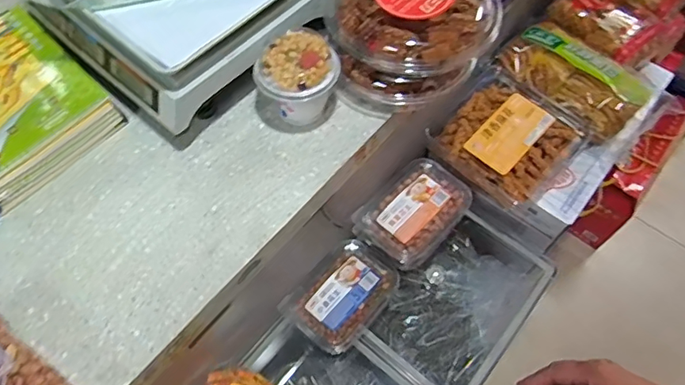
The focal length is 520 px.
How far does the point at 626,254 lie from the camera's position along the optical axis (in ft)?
5.352

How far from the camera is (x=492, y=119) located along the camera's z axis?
0.856m

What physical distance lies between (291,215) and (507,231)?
509 mm

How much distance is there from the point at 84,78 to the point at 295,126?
0.875 ft

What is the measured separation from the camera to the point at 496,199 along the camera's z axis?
32.32 inches

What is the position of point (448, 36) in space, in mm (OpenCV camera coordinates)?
(117, -173, 567)

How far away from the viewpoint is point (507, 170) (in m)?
0.826

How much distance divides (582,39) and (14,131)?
890 mm

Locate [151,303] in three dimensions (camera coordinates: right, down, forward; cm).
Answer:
(-19.6, 11.4, 53.0)

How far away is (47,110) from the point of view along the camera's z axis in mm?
600

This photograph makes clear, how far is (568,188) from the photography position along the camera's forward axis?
2.864 ft

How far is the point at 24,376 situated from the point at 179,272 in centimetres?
16.1

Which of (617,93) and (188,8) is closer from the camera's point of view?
(188,8)

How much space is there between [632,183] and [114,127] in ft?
4.256

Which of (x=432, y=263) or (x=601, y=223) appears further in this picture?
(x=601, y=223)

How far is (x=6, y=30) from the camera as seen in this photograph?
68.2 centimetres

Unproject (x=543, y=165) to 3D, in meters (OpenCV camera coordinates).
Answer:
(0.331, -0.045, 0.853)

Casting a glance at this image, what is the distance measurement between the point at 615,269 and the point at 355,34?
4.603ft

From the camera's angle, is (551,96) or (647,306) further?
(647,306)

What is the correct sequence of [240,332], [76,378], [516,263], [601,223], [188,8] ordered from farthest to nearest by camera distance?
1. [601,223]
2. [516,263]
3. [240,332]
4. [188,8]
5. [76,378]

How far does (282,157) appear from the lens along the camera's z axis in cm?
61.3

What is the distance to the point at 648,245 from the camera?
1630 mm

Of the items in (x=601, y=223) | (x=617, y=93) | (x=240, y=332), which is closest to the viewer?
(x=240, y=332)
